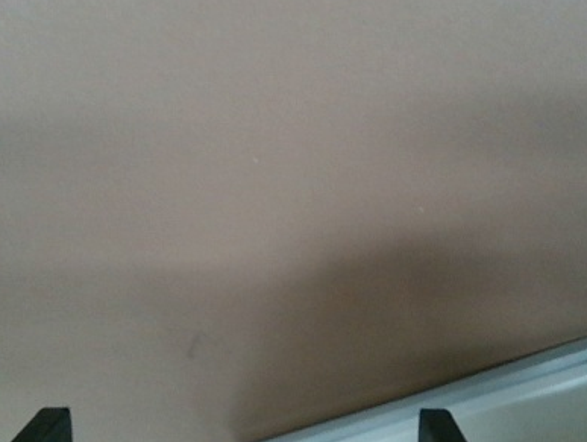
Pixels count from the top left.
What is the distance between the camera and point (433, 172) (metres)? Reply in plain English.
The estimated depth of point (433, 172) from the camera is 0.325 m.
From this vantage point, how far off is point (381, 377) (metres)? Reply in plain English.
The image puts point (381, 377) at a depth of 0.367 m.
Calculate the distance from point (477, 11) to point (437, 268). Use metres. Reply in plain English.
From point (477, 11) to point (437, 268) it is 0.141 m.
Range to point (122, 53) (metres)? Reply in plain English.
Point (122, 53) lies at roughly 0.303 m from the camera.
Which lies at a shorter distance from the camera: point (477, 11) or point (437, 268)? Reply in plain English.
In this photo, of point (477, 11) and point (437, 268), the one closer to the camera is point (477, 11).
